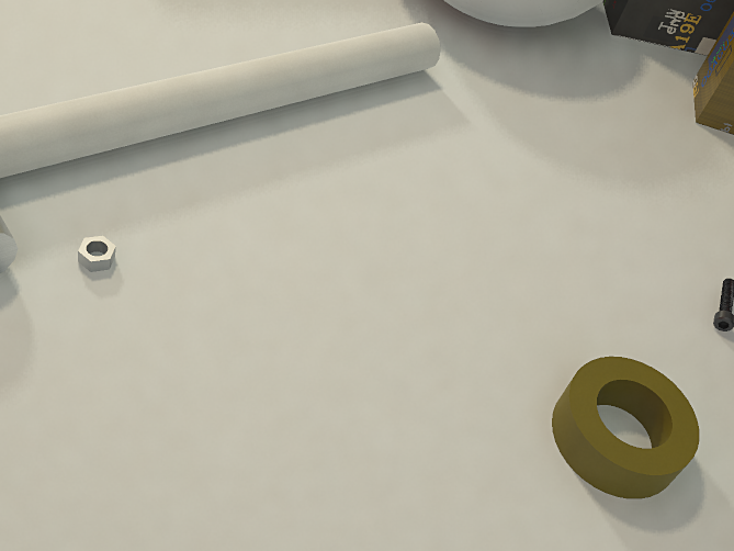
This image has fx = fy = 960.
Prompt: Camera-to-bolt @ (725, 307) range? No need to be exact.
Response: From where the picture was taken, the bolt @ (725, 307) is about 450 mm away.

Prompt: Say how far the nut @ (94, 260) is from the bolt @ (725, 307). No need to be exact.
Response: A string stretched from the nut @ (94, 260) to the bolt @ (725, 307) would measure 286 mm.

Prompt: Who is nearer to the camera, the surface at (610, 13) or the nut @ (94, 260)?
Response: For the surface at (610, 13) versus the nut @ (94, 260), closer to the camera is the nut @ (94, 260).

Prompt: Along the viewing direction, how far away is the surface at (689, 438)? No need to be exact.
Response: Along the camera's viewing axis, the surface at (689, 438) is 378 mm out.

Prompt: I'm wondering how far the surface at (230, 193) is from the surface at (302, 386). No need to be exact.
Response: The surface at (302, 386) and the surface at (230, 193) are 106 mm apart.

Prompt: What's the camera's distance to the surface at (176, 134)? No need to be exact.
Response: The surface at (176, 134) appears at a camera distance of 453 mm.

